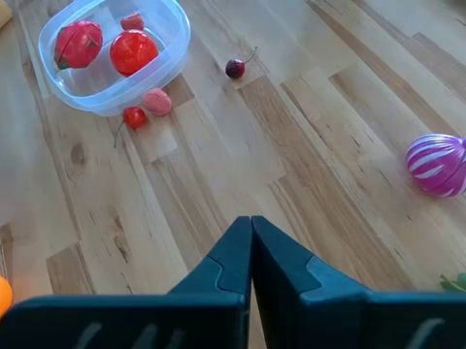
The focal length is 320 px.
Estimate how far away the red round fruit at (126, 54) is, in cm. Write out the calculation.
Actual size ≈ 5.4 cm
Opposite edges: (113, 65), (148, 37)
Size in the image = √((148 − 113)² + (65 − 37)²) = 45 px
Distance from the camera = focal length × actual size / size in the image = 320 × 5.4 / 45 = 38.4 cm
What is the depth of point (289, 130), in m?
0.34
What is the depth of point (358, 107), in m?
0.33
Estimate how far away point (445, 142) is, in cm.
25.7
